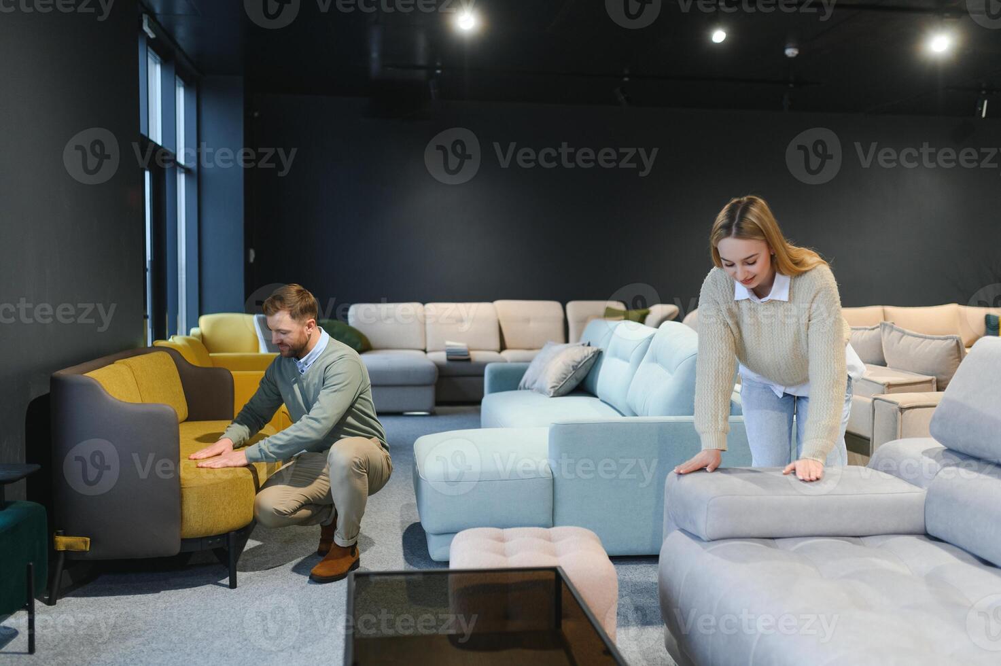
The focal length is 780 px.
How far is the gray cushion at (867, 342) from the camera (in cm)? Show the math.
Edges: (877, 324), (877, 365)
Actual span ≈ 27.0 cm
Apparent span = 365 - 324 = 41 px
Depth = focal length · actual span / apparent span = 780 · 27.0 / 41 = 513.7 cm
